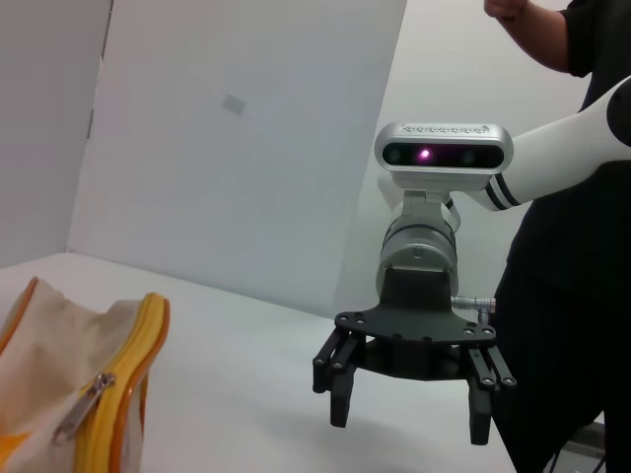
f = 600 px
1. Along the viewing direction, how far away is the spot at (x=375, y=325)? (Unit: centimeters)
38.0
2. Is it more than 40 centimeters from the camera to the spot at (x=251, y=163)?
yes
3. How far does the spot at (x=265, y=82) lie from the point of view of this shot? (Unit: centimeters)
85.8
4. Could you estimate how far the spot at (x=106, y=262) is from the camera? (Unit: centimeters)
89.5
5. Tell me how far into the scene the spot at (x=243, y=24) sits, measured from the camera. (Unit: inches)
33.6
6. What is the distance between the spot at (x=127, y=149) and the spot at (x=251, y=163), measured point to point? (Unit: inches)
7.3
